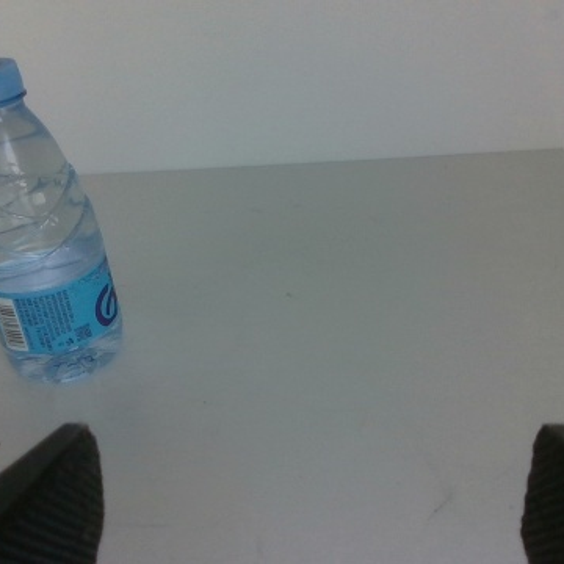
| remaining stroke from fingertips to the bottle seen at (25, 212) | 22.5 centimeters |
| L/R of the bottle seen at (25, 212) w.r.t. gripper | Left |
